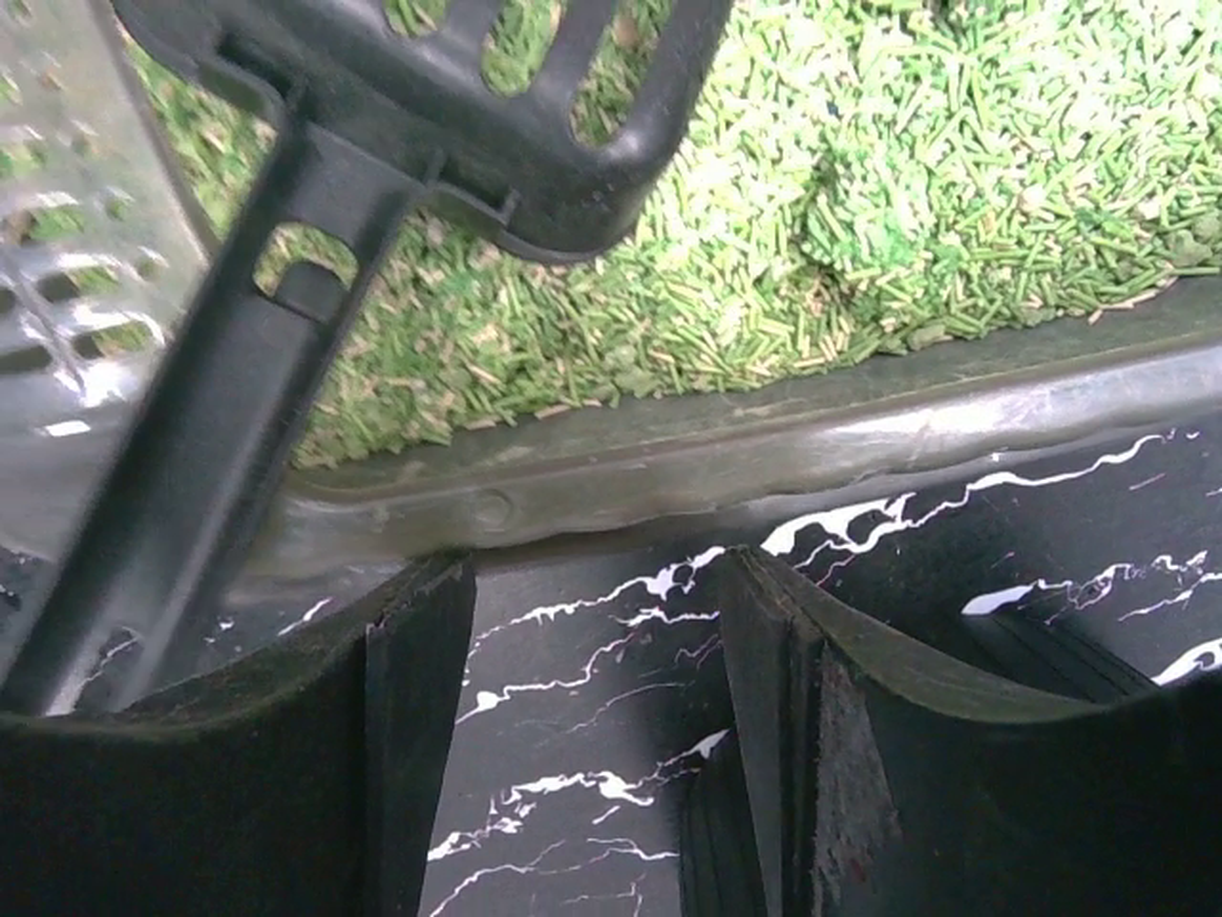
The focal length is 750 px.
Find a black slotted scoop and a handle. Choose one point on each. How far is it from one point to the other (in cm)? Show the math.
Black slotted scoop: at (392, 125), depth: about 11.7 cm
Handle: at (180, 505), depth: about 12.2 cm
Difference across the image: about 7.0 cm
Depth difference = 12.2 - 11.7 = 0.5 cm
Distance = sqrt(difference across the image^2 + depth difference^2) = sqrt(7.0^2 + 0.5^2) = 7.0 cm
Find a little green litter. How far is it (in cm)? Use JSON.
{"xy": [905, 176], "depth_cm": 17.4}
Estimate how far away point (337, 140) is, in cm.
12.1
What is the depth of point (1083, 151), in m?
0.17
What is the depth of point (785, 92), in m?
0.17
